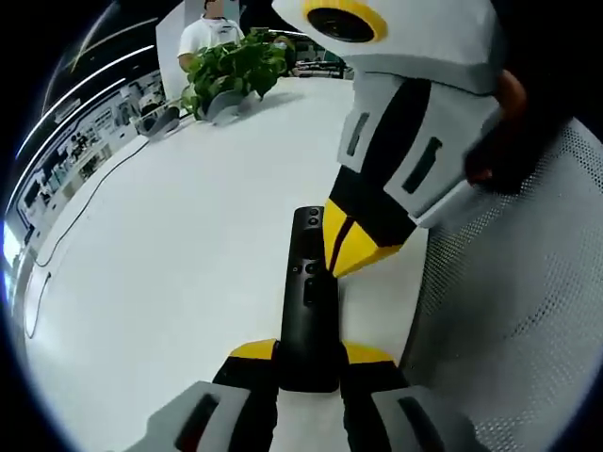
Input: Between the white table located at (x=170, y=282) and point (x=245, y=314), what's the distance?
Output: 8.5 centimetres
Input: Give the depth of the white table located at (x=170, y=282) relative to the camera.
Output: 14.9 centimetres
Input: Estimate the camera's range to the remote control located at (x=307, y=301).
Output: 12.0 centimetres
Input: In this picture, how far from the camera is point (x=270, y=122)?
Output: 37.7 centimetres
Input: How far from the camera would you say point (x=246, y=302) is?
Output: 14.1 centimetres
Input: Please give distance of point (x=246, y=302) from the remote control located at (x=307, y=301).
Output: 5.2 centimetres
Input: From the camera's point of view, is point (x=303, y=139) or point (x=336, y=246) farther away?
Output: point (x=303, y=139)
